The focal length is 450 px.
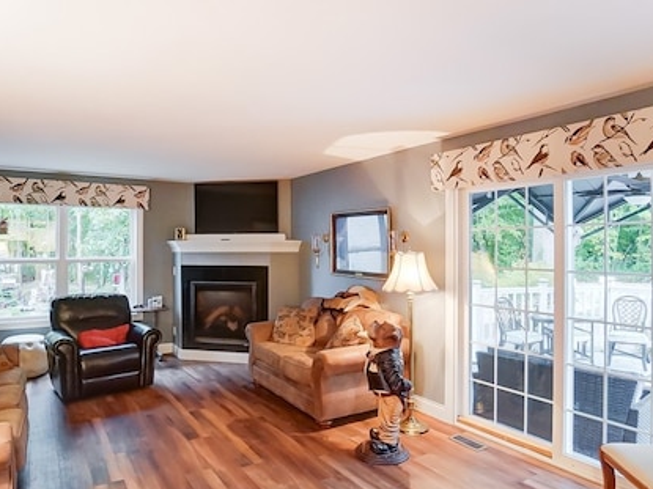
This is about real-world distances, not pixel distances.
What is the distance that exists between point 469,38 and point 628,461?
2.07m

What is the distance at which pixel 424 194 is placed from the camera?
388cm

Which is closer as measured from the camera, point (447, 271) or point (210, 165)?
point (447, 271)

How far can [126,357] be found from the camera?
437 cm

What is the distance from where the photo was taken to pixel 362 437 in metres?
3.37

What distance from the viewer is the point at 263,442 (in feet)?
10.7

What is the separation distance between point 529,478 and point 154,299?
4684 millimetres

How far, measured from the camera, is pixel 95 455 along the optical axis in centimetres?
303

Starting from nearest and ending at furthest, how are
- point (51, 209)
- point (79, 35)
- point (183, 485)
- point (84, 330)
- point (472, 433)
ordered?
point (79, 35) → point (183, 485) → point (472, 433) → point (84, 330) → point (51, 209)

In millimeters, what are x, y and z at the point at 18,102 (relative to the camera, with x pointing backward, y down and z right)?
(-2766, -870, -1905)

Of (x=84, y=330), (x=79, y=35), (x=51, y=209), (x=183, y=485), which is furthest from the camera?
(x=51, y=209)

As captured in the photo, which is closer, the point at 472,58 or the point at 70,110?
the point at 472,58

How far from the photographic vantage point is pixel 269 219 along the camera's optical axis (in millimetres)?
5894

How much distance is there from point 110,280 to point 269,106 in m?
3.99

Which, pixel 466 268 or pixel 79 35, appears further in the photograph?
pixel 466 268

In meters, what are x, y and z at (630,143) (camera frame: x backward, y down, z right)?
(-2.53, -0.56, 1.70)

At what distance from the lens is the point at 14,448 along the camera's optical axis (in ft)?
7.62

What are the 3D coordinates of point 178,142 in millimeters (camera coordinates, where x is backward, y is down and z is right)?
(-3843, -870, -1270)

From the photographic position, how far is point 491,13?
1.76 metres

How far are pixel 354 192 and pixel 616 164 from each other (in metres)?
2.50

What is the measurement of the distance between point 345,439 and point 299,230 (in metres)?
2.93

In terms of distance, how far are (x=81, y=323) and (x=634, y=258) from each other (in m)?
4.88

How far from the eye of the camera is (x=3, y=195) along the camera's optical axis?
16.3ft
